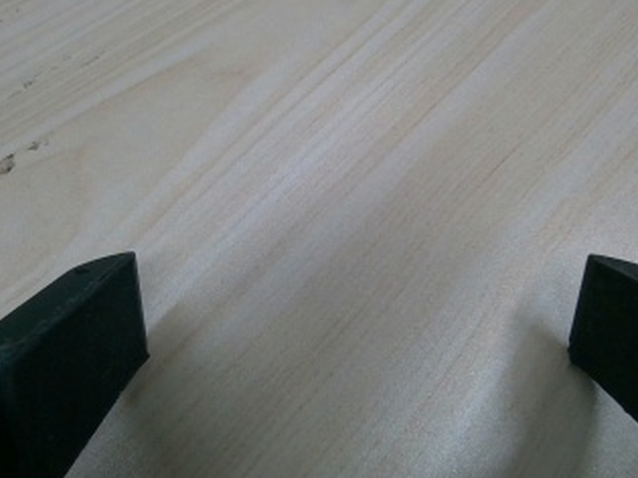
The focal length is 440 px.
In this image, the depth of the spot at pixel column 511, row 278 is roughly eleven centimetres.
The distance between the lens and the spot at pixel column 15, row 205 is eleven centimetres.
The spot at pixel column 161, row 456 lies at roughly nine centimetres from the camera.
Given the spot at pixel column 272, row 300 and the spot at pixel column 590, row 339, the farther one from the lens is the spot at pixel column 272, row 300.
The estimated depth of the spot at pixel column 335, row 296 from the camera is ten centimetres.
